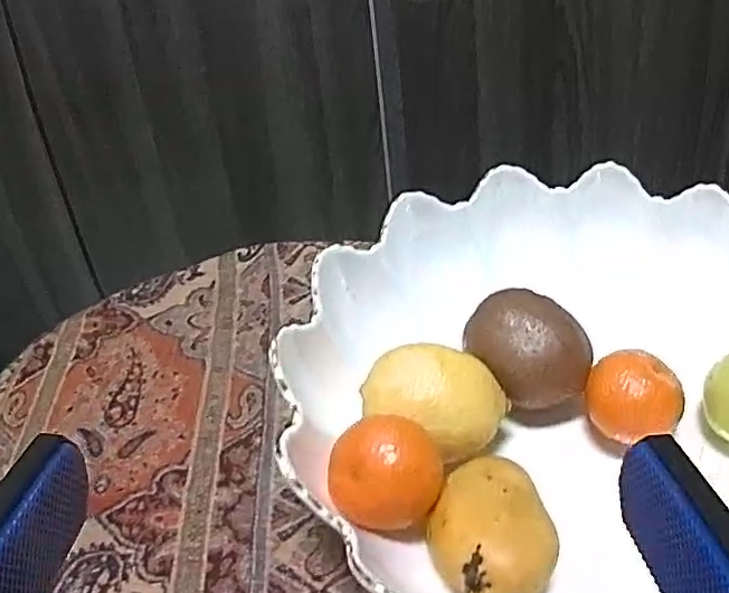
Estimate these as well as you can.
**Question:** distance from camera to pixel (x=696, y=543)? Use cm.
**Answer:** approximately 8.1 centimeters

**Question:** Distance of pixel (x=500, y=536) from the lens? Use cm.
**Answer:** approximately 23.7 centimeters

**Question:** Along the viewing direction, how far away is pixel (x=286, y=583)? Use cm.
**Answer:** approximately 27.8 centimeters

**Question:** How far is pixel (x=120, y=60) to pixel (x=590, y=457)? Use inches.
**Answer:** approximately 25.0 inches

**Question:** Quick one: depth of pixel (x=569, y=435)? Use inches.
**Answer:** approximately 12.6 inches

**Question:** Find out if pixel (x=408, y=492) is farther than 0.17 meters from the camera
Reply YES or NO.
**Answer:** YES

